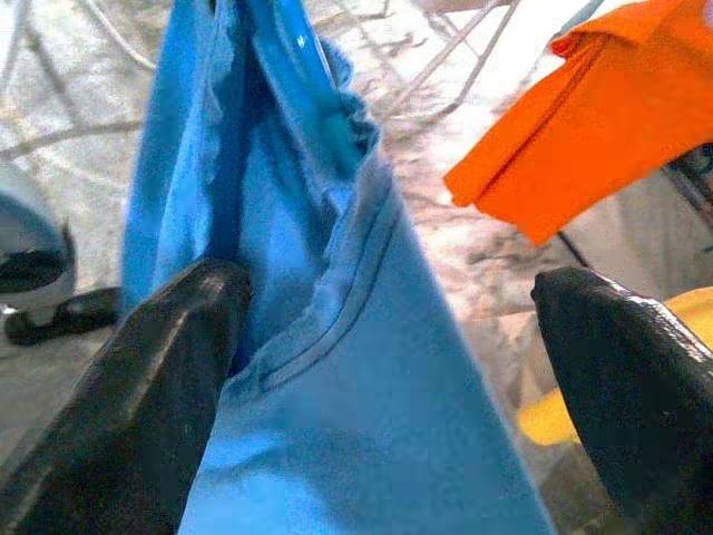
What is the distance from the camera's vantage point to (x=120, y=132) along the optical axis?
92.0cm

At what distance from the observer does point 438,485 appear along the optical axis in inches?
4.08

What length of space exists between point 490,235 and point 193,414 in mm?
1086

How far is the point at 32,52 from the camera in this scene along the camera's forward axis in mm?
937

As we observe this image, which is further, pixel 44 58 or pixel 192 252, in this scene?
pixel 44 58

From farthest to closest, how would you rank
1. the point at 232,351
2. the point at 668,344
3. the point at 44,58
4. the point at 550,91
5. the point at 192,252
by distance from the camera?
the point at 44,58, the point at 550,91, the point at 192,252, the point at 232,351, the point at 668,344

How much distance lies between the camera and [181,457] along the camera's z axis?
0.223ft

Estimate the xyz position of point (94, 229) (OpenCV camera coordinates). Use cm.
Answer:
(-48.4, -6.3, 83.3)

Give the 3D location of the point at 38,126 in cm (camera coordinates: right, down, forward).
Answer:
(-61.8, -26.6, 87.8)

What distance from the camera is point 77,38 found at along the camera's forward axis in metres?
0.981

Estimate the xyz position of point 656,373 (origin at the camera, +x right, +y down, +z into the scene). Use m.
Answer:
(0.043, 0.016, 0.063)

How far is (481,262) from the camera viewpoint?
1.054 m

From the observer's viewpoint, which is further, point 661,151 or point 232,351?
point 661,151

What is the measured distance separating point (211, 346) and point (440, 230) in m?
1.006

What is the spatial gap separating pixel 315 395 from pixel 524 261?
108.2 cm

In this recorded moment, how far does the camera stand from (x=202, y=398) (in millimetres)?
75

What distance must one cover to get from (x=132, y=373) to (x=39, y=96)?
1.092 metres

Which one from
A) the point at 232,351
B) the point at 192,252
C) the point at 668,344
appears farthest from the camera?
the point at 192,252

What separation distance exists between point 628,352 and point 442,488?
5.6 centimetres

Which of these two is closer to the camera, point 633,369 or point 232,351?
point 633,369

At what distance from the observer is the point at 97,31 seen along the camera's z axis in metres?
1.003

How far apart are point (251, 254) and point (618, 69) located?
0.661 meters

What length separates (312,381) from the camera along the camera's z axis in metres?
0.095
